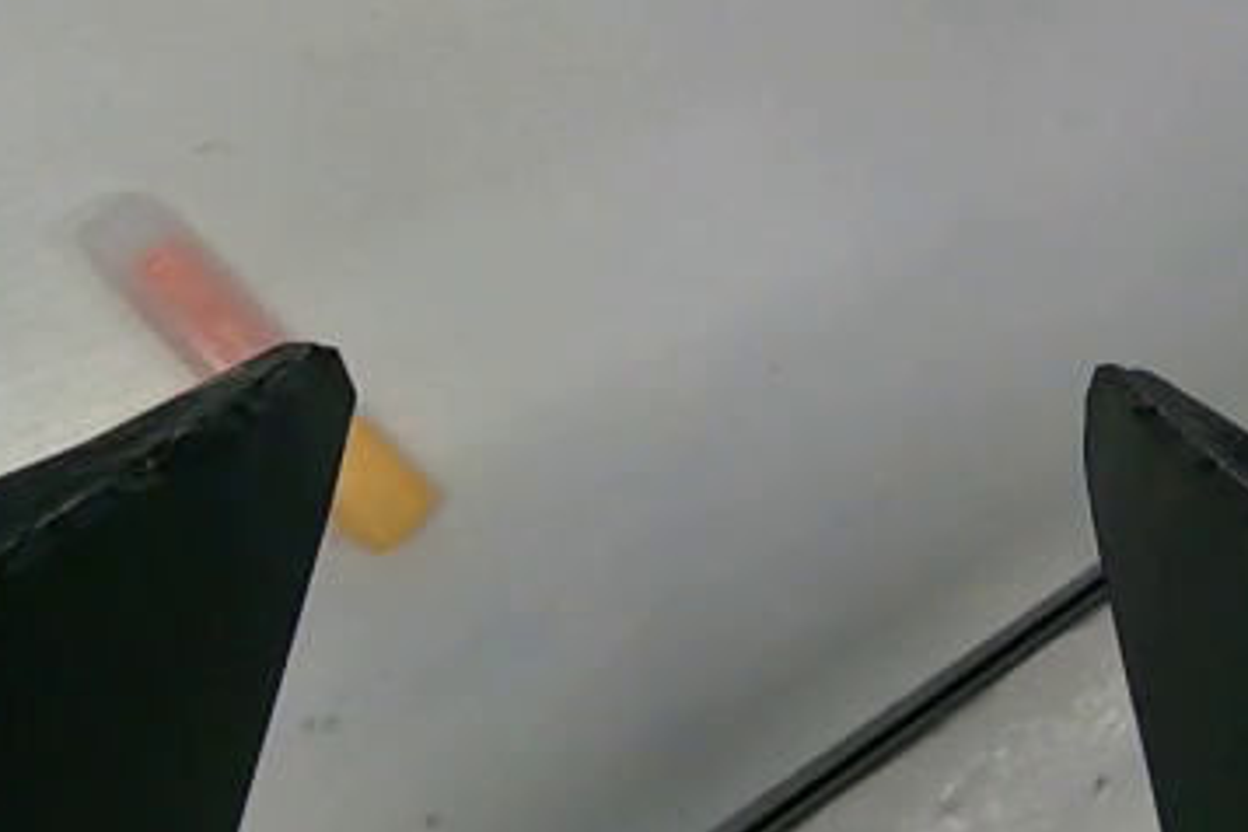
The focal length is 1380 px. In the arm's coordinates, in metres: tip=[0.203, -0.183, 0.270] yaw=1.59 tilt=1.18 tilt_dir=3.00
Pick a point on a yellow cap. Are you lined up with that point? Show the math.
Yellow cap: pixel (386, 498)
Spot straight below the gripper: (404, 510)
Error right in the image ≈ -0.005 m
Error up in the image ≈ 0.002 m
Image right, in the arm's axes = (cos(yaw), sin(yaw)) = (cos(1.59), sin(1.59)) = (-0.019, 1.000)
Image up, in the arm's axes = (-sin(yaw), cos(yaw)) = (-1.000, -0.019)
Move = error right * image right + error up * image up = -0.005 * (-0.019, 1.000) + 0.002 * (-1.000, -0.019) = (-0.002, -0.005) m
Goal = tip + move = (0.203, -0.183) + (-0.002, -0.005) = (0.201, -0.188) m
Length of the move = sqrt((-0.002)^2 + (-0.005)^2) = 0.005 m
Lined up (within 0.02 m)? 0.005 < 0.02, so yes
